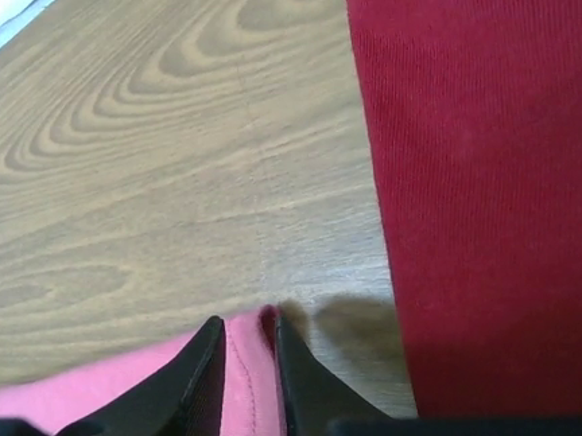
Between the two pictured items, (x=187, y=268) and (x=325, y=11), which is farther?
(x=187, y=268)

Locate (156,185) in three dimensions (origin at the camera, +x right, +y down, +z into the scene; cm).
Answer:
(-5.3, -1.3, 20.7)

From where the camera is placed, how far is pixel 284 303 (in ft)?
0.548

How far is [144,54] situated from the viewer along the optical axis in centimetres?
21.4

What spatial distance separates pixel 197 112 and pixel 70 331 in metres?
0.128

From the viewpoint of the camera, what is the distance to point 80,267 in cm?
24.1

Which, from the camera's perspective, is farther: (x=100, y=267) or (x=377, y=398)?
(x=100, y=267)

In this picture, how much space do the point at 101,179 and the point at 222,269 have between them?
8.3cm

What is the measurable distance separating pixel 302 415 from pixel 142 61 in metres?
0.175

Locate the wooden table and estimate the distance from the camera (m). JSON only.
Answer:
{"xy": [105, 133], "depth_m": 0.230}

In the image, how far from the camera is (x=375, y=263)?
0.486ft

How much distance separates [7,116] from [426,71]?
9.81 inches

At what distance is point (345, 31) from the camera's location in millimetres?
157

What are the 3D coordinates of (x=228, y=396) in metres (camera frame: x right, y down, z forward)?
(-0.022, 0.063, 0.183)

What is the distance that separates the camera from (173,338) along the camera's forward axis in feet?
0.656

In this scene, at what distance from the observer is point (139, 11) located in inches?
8.53

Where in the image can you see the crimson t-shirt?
(534,201)

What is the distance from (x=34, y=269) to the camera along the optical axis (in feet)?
0.879

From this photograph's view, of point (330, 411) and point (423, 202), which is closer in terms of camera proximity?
point (330, 411)
